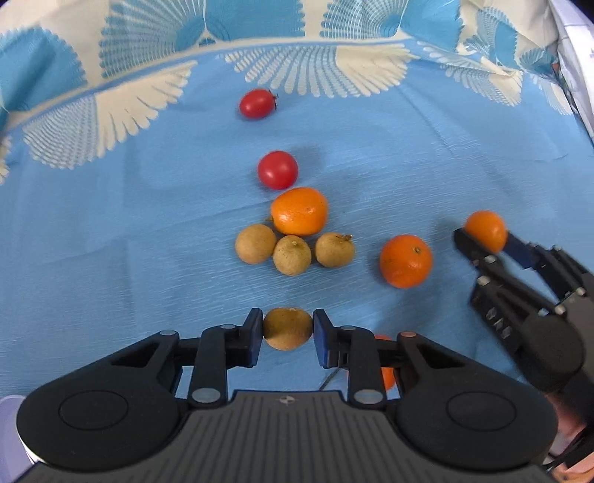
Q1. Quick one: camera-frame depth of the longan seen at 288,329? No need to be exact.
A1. roughly 0.13 m

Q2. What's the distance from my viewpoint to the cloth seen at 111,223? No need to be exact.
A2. roughly 0.19 m

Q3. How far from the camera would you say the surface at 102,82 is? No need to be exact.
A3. roughly 0.24 m

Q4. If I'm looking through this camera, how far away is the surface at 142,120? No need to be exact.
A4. roughly 0.23 m

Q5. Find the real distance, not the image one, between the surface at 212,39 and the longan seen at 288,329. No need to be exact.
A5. roughly 0.34 m

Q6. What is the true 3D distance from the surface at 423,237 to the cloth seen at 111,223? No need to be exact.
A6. roughly 0.25 m

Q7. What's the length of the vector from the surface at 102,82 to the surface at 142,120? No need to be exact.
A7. roughly 0.11 m

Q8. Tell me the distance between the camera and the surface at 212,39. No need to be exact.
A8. roughly 0.26 m

